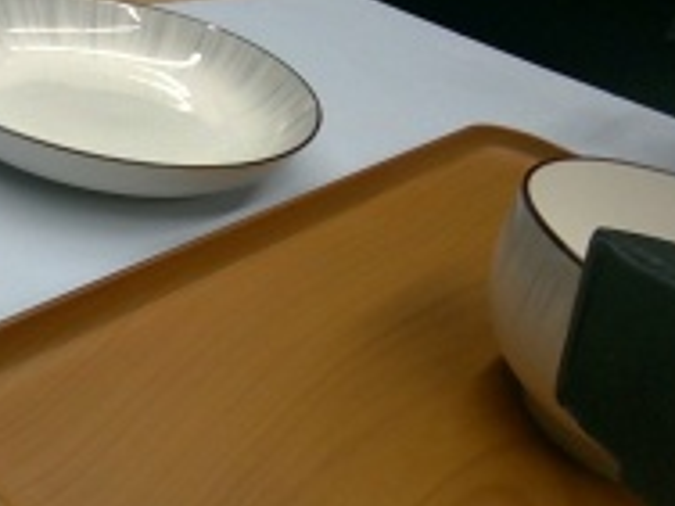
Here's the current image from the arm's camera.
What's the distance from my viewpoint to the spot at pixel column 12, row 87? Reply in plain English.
From where the picture was taken, the spot at pixel column 12, row 87 is about 34.1 cm away.
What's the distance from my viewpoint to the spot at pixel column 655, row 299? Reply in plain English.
From where the picture was taken, the spot at pixel column 655, row 299 is about 8.8 cm away.
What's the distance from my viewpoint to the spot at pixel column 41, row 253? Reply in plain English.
From where the picture was taken, the spot at pixel column 41, row 253 is about 25.1 cm away.
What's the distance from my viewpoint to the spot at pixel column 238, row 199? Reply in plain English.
From where the picture was taken, the spot at pixel column 238, row 199 is about 32.7 cm away.
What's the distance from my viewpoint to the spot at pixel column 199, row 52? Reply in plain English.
From where the picture was taken, the spot at pixel column 199, row 52 is about 40.0 cm away.
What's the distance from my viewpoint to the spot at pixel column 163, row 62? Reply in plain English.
From where the picture was taken, the spot at pixel column 163, row 62 is about 39.7 cm away.
